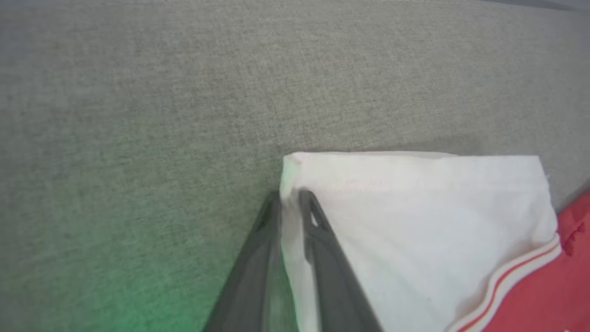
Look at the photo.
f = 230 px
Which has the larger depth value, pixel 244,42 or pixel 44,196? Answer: pixel 244,42
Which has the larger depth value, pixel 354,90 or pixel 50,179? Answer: pixel 354,90
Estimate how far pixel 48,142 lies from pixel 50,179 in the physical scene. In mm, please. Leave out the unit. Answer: 12
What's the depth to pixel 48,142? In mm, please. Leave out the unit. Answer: 72
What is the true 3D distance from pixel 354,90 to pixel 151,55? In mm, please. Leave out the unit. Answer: 89
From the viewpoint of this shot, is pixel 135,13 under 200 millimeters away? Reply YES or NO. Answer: YES
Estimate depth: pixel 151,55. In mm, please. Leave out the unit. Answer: 85
